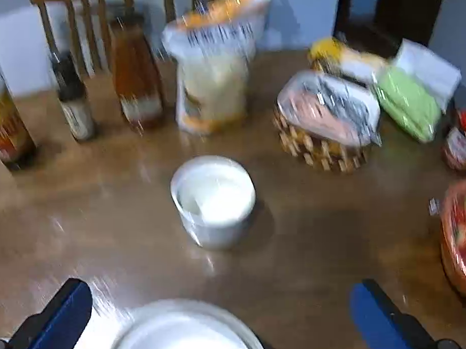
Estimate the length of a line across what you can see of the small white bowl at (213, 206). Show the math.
True span ~ 8.3 cm
Edge pixels: (178, 215), (254, 185)
Span in pixels = sqrt((254 - 178)**2 + (215 - 185)**2) = 82 px
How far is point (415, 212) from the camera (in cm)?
37.9
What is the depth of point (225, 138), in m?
0.465
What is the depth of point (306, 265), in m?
0.336
